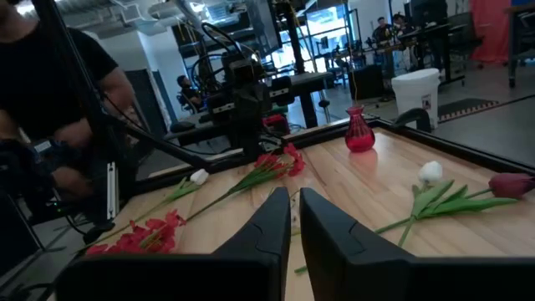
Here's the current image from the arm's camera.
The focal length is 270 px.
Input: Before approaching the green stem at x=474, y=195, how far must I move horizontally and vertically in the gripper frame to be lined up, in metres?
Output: Right by 0.280 metres, down by 0.137 metres
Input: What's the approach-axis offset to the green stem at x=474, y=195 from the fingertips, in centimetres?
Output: About 24.2 centimetres
